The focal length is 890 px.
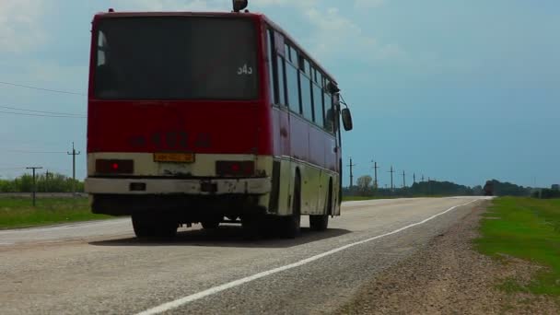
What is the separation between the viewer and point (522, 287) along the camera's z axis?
9.43 meters

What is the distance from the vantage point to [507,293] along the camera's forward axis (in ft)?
29.3

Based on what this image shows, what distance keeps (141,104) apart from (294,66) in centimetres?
377

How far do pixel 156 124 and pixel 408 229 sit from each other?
9.74 meters

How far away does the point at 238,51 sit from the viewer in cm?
1492

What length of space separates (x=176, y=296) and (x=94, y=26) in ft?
26.8

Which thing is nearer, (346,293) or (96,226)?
(346,293)

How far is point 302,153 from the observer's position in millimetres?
17969

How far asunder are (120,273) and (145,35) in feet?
20.2

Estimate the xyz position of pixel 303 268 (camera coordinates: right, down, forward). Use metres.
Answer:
(0.29, 1.35, 10.84)

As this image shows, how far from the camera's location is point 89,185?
14641 mm

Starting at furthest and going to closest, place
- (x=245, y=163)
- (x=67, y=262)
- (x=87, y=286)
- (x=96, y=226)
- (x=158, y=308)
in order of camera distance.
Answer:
(x=96, y=226)
(x=245, y=163)
(x=67, y=262)
(x=87, y=286)
(x=158, y=308)

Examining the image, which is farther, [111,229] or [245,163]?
[111,229]

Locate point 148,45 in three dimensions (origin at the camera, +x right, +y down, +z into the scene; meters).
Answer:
(-2.21, -1.88, 14.97)

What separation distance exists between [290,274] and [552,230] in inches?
751

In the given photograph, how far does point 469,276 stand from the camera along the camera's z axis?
10.4 meters

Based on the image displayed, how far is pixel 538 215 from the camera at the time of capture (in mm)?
47125

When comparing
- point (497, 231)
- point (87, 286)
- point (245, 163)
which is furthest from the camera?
point (497, 231)

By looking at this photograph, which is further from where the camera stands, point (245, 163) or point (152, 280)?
point (245, 163)

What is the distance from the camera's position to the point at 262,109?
14734 millimetres

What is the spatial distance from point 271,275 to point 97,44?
21.9 feet

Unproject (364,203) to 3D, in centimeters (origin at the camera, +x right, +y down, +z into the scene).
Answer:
(625, 338, 6600)

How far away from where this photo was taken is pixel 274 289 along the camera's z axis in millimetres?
8609
